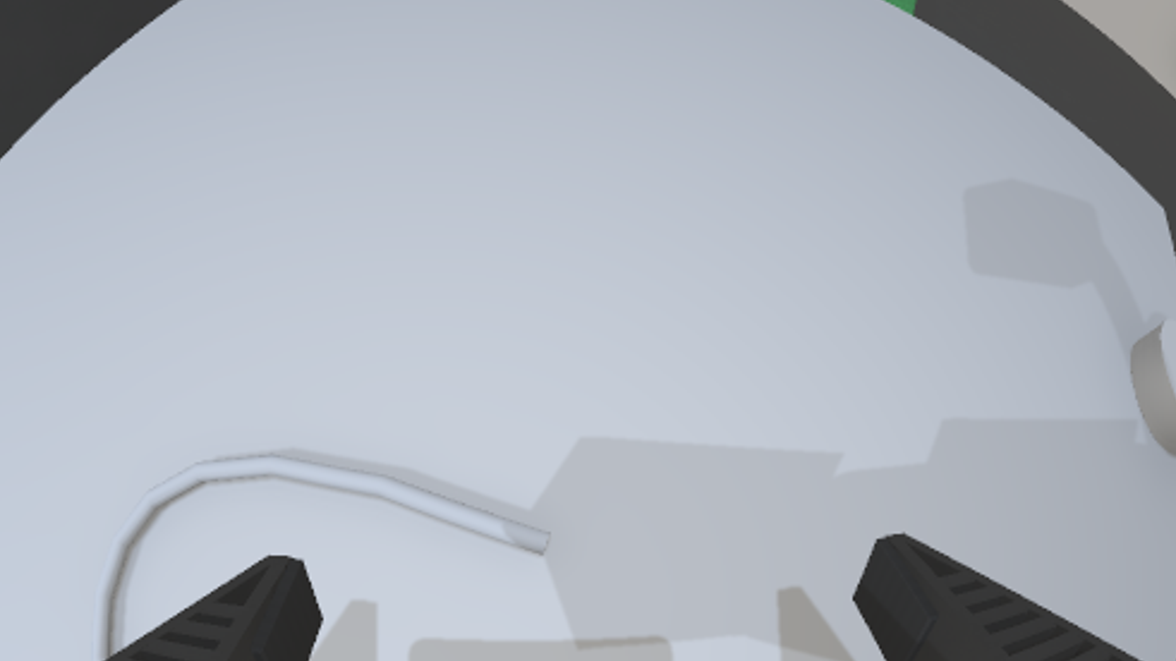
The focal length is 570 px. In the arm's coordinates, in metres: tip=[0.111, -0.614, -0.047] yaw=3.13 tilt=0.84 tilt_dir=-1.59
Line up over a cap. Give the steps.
Cap: at (1160, 384)
Going straight down, the gripper lands at: (579, 601)
Gap right in the picture ≈ 0.247 m
Gap up in the picture ≈ 0.044 m
Picture right, in the arm's axes = (cos(yaw), sin(yaw)) = (cos(3.13), sin(3.13)) = (-1.000, 0.012)
Picture up, in the arm's axes = (-sin(yaw), cos(yaw)) = (-0.012, -1.000)
Move = gap right × picture right + gap up × picture up = 0.247 × (-1.000, 0.012) + 0.044 × (-0.012, -1.000) = (-0.248, -0.041) m
Target = tip + move = (0.111, -0.614) + (-0.248, -0.041) = (-0.137, -0.655) m
Length of the move = √((-0.248)² + (-0.041)²) = 0.251 m
Already lined up (within 0.02 m)? 0.251 ≥ 0.02, so no
